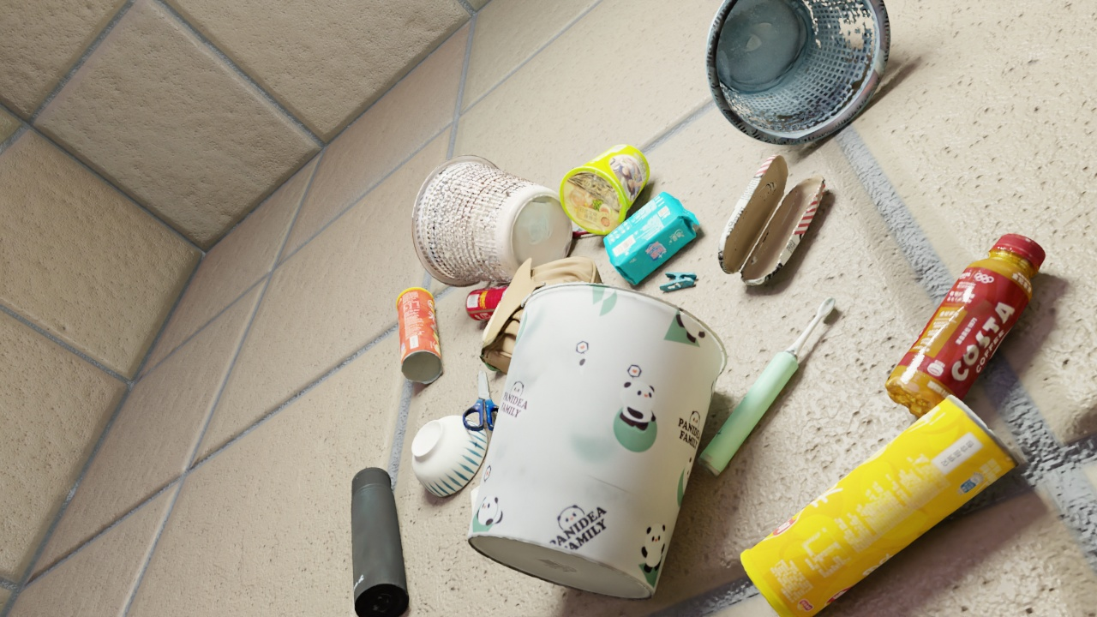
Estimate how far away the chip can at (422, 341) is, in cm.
138.8
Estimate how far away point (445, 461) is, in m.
1.076
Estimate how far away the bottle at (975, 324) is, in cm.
67.5
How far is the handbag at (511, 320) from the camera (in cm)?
108.5
